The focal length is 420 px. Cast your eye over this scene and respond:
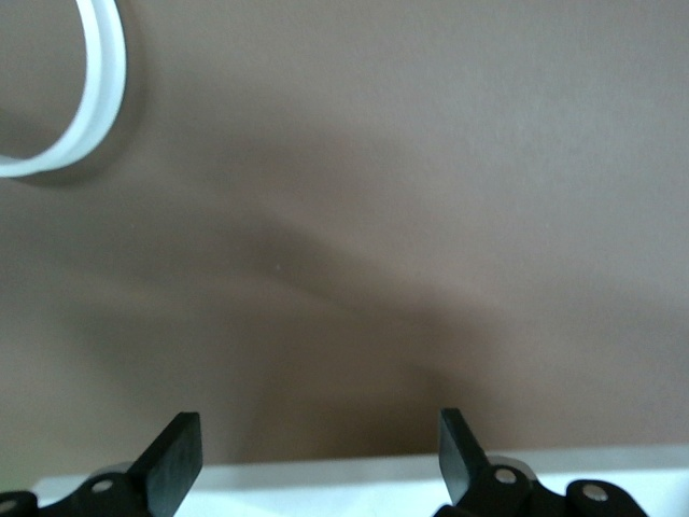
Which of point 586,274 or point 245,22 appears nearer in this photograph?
point 245,22

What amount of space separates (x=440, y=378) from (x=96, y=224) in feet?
0.87

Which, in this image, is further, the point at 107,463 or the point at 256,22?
the point at 107,463

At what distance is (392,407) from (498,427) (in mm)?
82

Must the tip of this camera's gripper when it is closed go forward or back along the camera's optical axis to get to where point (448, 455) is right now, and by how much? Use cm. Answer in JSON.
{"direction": "back", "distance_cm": 2.9}

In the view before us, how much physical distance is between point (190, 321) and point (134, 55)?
0.18 metres

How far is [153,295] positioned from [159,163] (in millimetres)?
95

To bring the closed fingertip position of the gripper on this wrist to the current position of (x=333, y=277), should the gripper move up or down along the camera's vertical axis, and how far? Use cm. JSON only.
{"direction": "up", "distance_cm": 5.3}

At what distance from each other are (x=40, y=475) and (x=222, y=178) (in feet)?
1.08

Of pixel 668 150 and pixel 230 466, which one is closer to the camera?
pixel 668 150

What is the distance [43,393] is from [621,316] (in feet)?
1.45

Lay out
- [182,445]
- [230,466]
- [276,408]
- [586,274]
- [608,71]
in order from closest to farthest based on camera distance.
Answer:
[182,445]
[608,71]
[586,274]
[276,408]
[230,466]

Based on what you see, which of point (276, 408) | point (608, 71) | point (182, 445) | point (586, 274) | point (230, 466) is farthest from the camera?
point (230, 466)

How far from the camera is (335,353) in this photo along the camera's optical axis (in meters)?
0.30

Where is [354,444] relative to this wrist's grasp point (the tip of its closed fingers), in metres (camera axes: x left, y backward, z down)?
(-0.016, -0.166, 0.081)

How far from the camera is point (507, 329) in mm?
285

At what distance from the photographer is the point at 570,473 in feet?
0.77

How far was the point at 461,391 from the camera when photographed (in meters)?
0.30

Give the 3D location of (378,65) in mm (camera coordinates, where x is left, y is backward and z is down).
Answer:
(-17, -236, -113)

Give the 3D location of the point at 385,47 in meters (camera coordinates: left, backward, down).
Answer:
(-0.021, -0.233, -0.121)

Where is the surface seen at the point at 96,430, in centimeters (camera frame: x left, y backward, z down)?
(21.1, -34.7, 14.0)

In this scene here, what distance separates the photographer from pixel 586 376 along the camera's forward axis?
29.2 centimetres

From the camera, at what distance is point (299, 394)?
31.8 centimetres

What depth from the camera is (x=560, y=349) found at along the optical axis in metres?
0.29

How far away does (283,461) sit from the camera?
34.2 cm

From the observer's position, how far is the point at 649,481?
0.844 feet

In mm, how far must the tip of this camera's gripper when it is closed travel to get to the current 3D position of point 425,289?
139
